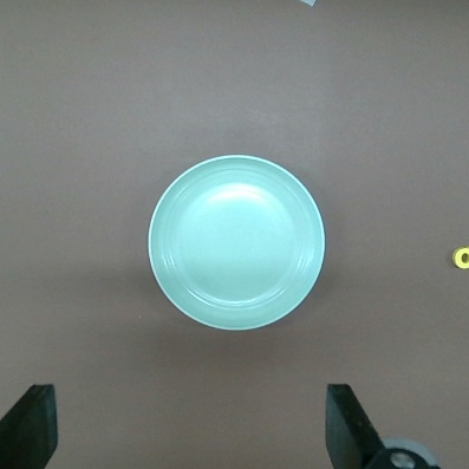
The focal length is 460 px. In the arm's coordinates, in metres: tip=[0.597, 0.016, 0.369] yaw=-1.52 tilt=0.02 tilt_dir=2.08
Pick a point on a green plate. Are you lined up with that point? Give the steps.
Green plate: pixel (236, 234)
Spot straight below the gripper: (219, 243)
Gap right in the picture ≈ 0.020 m
Gap up in the picture ≈ 0.010 m
Picture right, in the arm's axes = (cos(yaw), sin(yaw)) = (cos(-1.52), sin(-1.52)) = (0.051, -0.999)
Picture up, in the arm's axes = (-sin(yaw), cos(yaw)) = (0.999, 0.051)
Move = gap right × picture right + gap up × picture up = 0.020 × (0.051, -0.999) + 0.010 × (0.999, 0.051) = (0.011, -0.019) m
Target = tip + move = (0.597, 0.016) + (0.011, -0.019) = (0.608, -0.003) m
Distance to move = √(0.011² + (-0.019)²) = 0.022 m
Lined up (within 0.02 m)? 0.022 ≥ 0.02, so no
